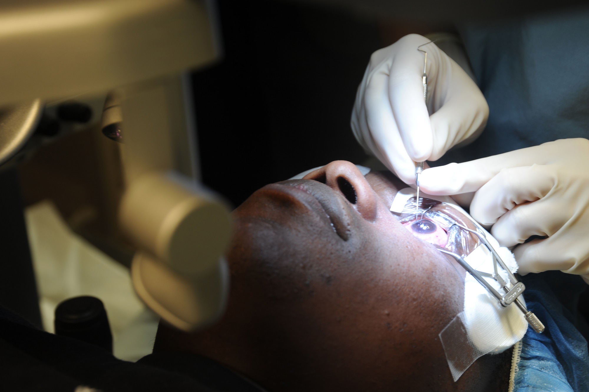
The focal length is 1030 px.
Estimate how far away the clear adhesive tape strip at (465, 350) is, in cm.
46.8
